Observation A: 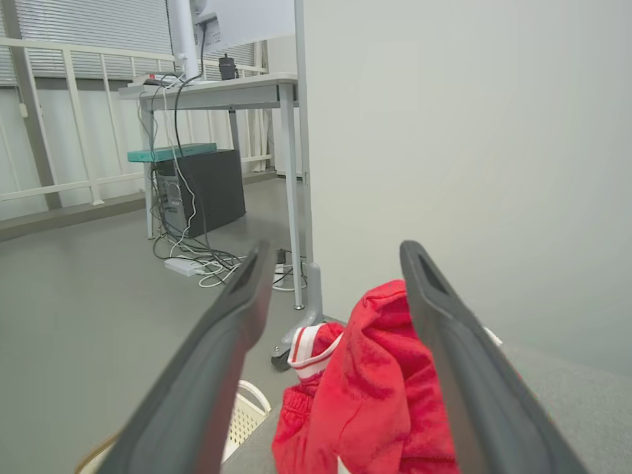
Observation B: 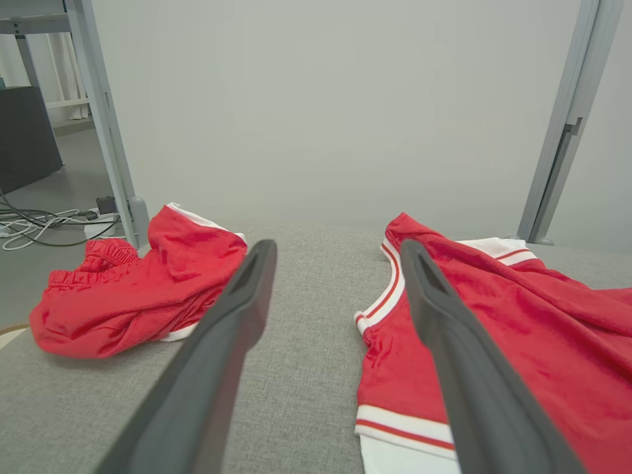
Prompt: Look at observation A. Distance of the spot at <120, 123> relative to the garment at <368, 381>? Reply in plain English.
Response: The spot at <120, 123> lies at a distance from the garment at <368, 381> of about 2803 mm.

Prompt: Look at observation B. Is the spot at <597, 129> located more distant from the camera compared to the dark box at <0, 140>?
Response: Nope

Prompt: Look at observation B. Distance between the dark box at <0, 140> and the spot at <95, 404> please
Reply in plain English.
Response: The real-world distance between the dark box at <0, 140> and the spot at <95, 404> is approximately 1931 mm.

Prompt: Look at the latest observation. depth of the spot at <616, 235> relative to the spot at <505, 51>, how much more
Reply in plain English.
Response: From the viewpoint, the spot at <616, 235> is farther than the spot at <505, 51> by approximately 84 mm.

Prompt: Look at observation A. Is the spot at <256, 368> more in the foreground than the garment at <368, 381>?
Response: Nope

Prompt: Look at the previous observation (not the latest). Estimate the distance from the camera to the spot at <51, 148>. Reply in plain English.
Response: The spot at <51, 148> has a depth from the camera of 2204 mm.

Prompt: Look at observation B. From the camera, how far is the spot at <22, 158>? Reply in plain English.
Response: As far as I can tell, the spot at <22, 158> is 1660 mm from the camera.

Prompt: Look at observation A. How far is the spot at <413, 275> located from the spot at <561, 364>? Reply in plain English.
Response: The 3D distance between the spot at <413, 275> and the spot at <561, 364> comes to 409 mm.

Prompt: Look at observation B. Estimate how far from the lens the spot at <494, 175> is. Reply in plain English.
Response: In camera coordinates, the spot at <494, 175> has a depth of 642 mm.

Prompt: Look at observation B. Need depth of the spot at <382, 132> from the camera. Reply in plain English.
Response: The camera sees the spot at <382, 132> at a depth of 668 mm.

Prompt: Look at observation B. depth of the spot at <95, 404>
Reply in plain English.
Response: From the lens, the spot at <95, 404> is about 230 mm away.

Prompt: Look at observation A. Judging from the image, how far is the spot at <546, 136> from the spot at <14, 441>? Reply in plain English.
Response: Straight-line distance, the spot at <546, 136> to the spot at <14, 441>: 1363 mm.

